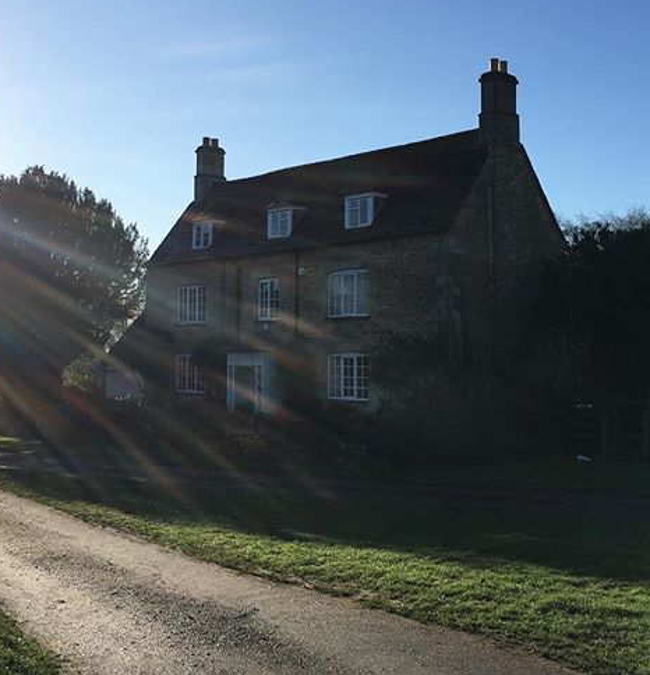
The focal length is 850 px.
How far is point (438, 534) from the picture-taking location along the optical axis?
42.1 ft

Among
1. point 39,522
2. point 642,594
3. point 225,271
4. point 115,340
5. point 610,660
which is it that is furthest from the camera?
point 115,340

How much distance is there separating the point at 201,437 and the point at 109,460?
2.79 meters

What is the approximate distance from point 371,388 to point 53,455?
10478mm

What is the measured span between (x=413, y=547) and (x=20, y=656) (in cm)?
602

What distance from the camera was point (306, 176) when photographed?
3573cm

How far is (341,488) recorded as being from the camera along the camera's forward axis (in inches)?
726

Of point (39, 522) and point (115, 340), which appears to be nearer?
point (39, 522)

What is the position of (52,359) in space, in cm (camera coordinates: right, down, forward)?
(-1189, 94, 3668)

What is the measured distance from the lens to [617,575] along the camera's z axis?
9.98 metres

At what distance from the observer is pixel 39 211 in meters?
36.9

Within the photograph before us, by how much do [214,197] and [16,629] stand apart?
32.6m

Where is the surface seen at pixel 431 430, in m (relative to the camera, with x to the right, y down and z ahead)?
(2.89, 2.51, 23.28)

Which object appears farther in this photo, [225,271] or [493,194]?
[225,271]

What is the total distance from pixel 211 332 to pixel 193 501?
19.3 metres

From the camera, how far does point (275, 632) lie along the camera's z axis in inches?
317

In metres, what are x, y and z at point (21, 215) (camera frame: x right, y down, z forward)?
(-13.33, -5.36, 36.77)

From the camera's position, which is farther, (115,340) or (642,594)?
(115,340)

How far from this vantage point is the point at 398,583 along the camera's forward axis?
960cm

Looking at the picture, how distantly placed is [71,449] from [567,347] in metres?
16.0

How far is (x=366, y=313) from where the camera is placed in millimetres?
29516

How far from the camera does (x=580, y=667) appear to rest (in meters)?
6.96

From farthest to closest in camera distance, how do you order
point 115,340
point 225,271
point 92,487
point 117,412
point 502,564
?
1. point 115,340
2. point 225,271
3. point 117,412
4. point 92,487
5. point 502,564
